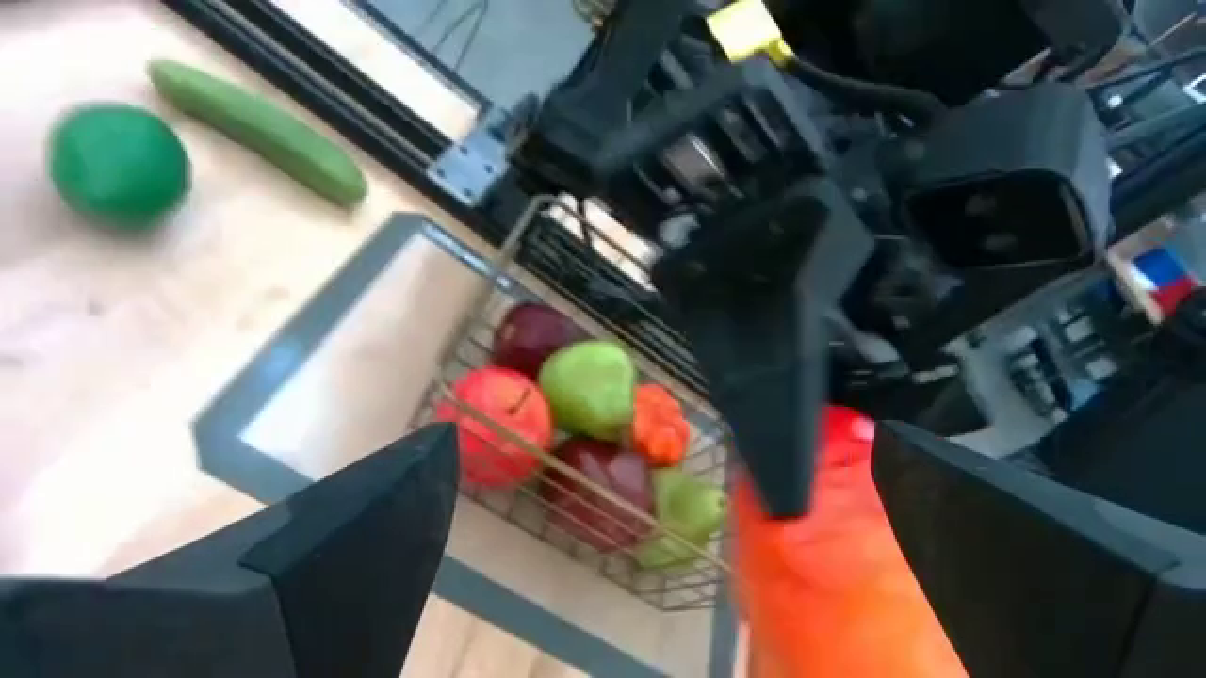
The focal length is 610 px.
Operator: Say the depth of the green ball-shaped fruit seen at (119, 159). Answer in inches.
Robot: ~13.7 inches
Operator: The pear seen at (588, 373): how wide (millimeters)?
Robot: ~66 millimeters
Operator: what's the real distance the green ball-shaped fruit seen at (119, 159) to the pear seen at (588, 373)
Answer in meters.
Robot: ~0.308 meters
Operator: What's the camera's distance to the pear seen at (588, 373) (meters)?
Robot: ~0.432 meters
